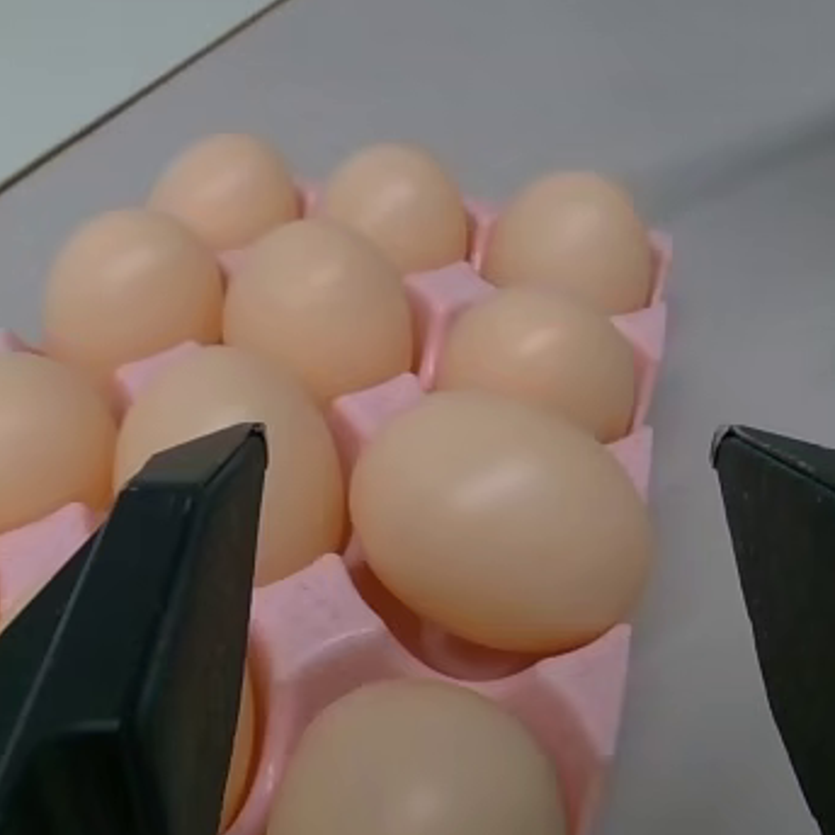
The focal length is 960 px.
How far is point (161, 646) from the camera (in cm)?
6.5
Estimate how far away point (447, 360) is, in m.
0.176
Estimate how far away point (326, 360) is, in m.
0.181
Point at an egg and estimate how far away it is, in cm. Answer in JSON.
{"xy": [413, 819], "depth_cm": 10.6}
